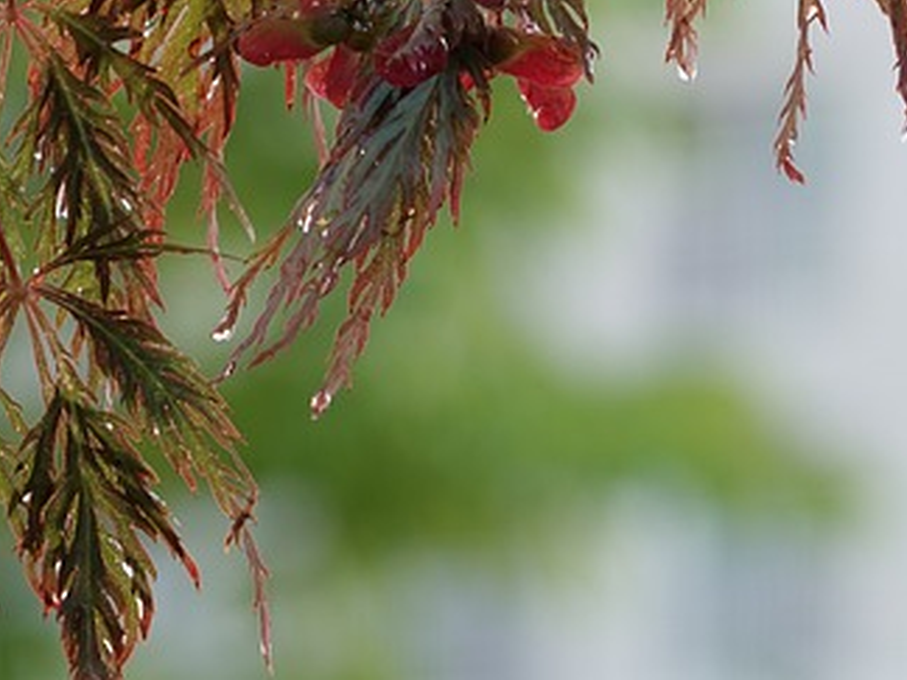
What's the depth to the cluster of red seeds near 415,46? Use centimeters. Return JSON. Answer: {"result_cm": 38.8}
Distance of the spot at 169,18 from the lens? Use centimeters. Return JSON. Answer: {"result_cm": 43.5}
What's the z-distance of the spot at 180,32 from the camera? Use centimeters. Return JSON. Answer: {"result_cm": 43.6}
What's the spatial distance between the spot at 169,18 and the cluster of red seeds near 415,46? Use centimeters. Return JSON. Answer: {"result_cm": 5.4}
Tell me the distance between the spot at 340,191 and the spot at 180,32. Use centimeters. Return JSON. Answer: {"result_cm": 5.5}
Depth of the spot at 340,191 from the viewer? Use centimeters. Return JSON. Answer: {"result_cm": 38.7}
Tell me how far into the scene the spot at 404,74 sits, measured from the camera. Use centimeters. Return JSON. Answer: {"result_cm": 38.7}
